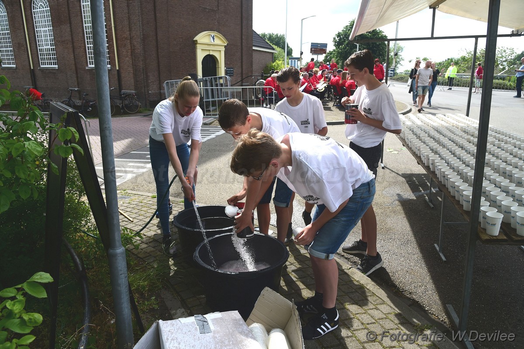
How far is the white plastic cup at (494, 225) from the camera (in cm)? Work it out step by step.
Opposite edges: (494, 211), (494, 236)
Real size: about 17.5 cm
Size in pixels = 236 - 211 = 25 px
Focal length: about 370 px
Depth = focal length * real size / size in pixels = 370 * 17.5 / 25 = 259.0 cm
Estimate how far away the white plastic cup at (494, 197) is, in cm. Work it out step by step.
Opposite edges: (496, 190), (496, 207)
Real size: about 14.6 cm
Size in pixels = 207 - 190 = 17 px
Depth = focal length * real size / size in pixels = 370 * 14.6 / 17 = 317.8 cm
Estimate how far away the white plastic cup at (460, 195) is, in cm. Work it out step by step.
Opposite edges: (462, 185), (462, 204)
Real size: about 16.5 cm
Size in pixels = 204 - 185 = 19 px
Depth = focal length * real size / size in pixels = 370 * 16.5 / 19 = 321.3 cm
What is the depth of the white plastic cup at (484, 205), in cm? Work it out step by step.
Opposite edges: (487, 201), (479, 221)
Real size: about 17.7 cm
Size in pixels = sqrt((487 - 479)^2 + (221 - 201)^2) = 22 px
Depth = focal length * real size / size in pixels = 370 * 17.7 / 22 = 297.7 cm
